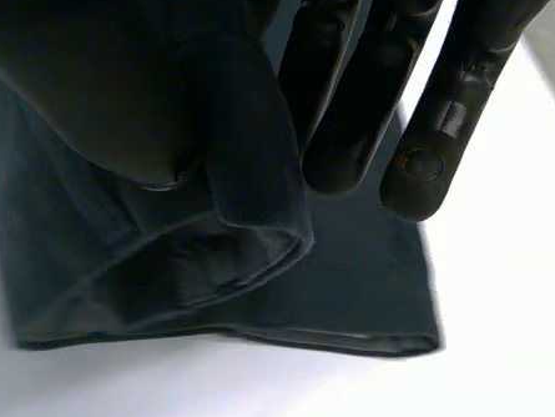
What distance separates the surface at x=511, y=250 from the camera in inches?
Looks like 17.9 inches.
From where this photo was taken, how far away is the surface at x=477, y=216 in inches?
I'd say 17.4 inches.
Tell me whether the surface at x=475, y=184 is closer to the camera than the surface at x=459, y=310. (yes/no)
no
Assess if the surface at x=554, y=280 is at a larger distance from the camera than the surface at x=501, y=300. (yes/no)
yes
